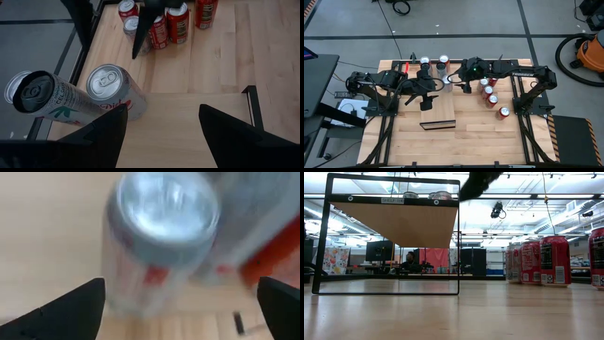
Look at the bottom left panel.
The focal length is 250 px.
the silver can at <156, 236> L/R of the fingertips: left
remaining TCP advance to the silver can at <156, 236> (centimetres): 2
Vertical direction from the gripper axis to the silver can at <156, 236> in wrist view: up
